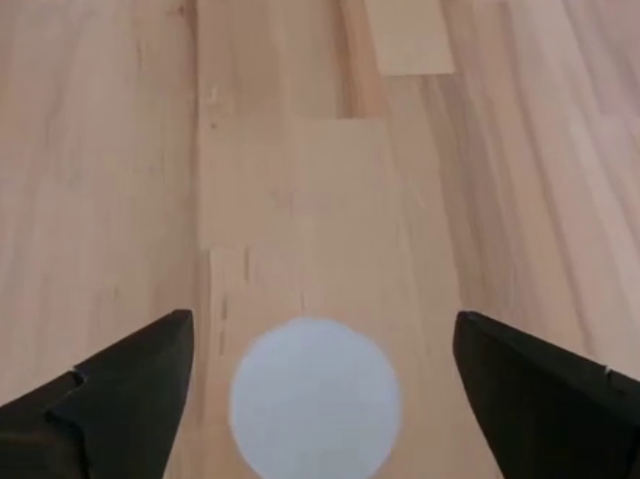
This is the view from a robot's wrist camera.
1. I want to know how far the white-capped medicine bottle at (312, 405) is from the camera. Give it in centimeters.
12.0cm
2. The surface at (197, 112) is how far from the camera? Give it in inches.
9.1in
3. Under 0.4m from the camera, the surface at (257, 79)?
yep
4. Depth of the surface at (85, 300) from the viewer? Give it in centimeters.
18.9cm
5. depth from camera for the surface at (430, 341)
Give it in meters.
0.197m
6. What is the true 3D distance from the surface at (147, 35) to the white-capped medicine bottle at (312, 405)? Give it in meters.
0.215m
